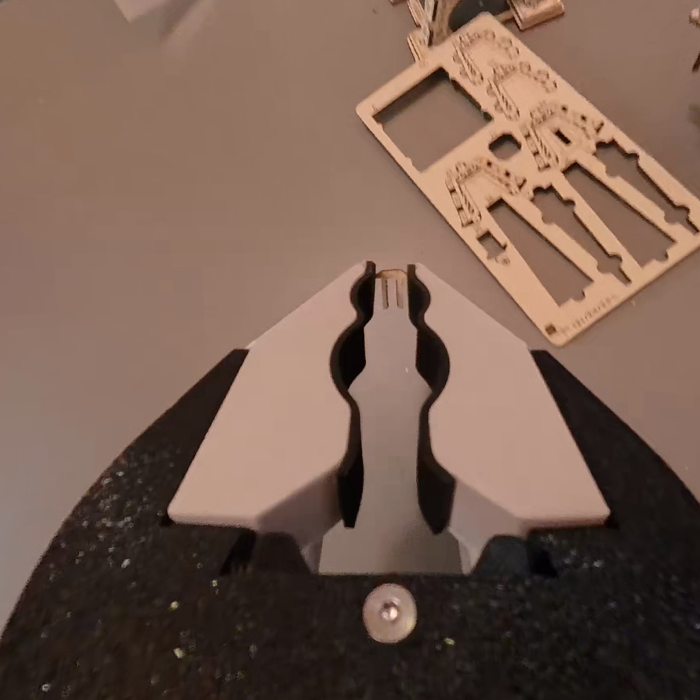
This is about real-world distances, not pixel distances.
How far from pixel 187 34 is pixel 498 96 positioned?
0.739ft

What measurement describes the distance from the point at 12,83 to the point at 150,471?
409 mm

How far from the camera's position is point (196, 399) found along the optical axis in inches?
3.49

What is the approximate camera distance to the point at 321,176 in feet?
0.79

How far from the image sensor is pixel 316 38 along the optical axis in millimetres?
262

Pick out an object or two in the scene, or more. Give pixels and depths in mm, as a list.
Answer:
- grey table (126, 188): 283 mm

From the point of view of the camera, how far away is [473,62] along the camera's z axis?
21.5 centimetres

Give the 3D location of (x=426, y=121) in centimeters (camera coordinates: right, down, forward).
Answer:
(4.4, -12.6, 22.6)

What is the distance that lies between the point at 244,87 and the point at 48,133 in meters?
0.15

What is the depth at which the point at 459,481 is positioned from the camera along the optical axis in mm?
69

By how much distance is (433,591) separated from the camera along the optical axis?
0.05 metres

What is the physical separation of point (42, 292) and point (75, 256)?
29 mm

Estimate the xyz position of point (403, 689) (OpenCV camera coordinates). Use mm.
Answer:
(6, 34, 47)

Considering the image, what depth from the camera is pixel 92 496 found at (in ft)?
0.24

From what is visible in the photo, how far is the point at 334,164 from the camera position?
239 mm
